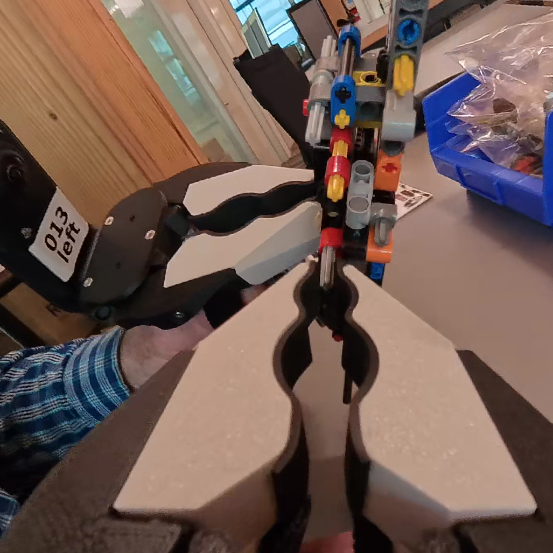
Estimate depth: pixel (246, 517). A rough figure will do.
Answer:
Looks like 0.07 m.
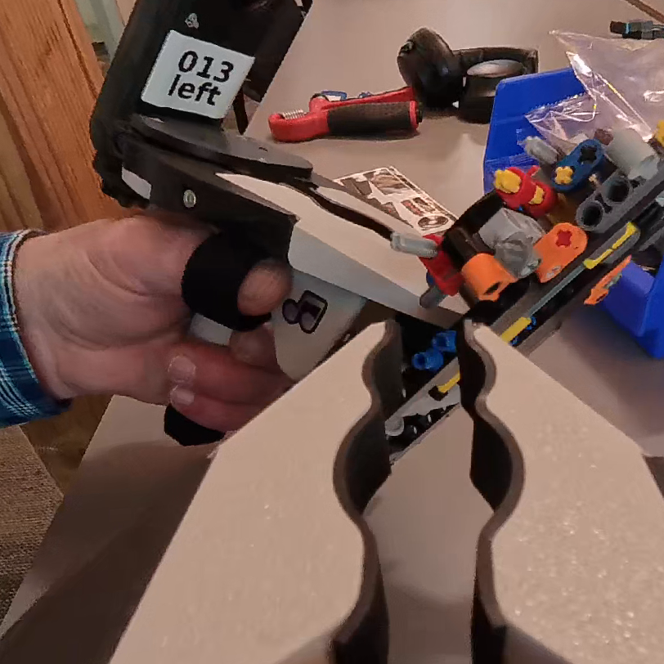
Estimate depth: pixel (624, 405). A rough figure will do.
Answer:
Looks like 0.32 m.
